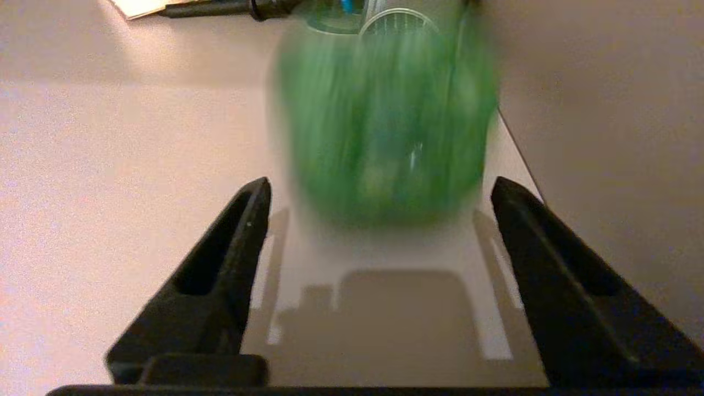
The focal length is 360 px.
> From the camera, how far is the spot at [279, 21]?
around 0.314 m
